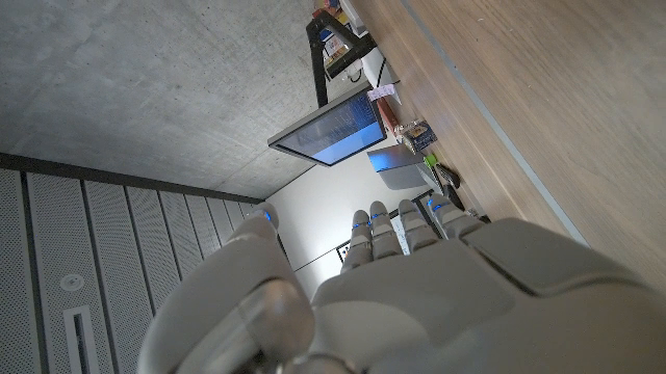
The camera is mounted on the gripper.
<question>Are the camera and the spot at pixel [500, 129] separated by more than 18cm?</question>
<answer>yes</answer>
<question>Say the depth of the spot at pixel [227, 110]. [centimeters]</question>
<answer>145.1cm</answer>
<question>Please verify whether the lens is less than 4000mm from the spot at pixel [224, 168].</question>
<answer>yes</answer>
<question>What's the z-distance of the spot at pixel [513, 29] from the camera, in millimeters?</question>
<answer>212mm</answer>
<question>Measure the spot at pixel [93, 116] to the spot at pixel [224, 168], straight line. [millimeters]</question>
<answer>888mm</answer>
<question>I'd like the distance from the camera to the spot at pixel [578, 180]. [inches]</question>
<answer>9.1in</answer>
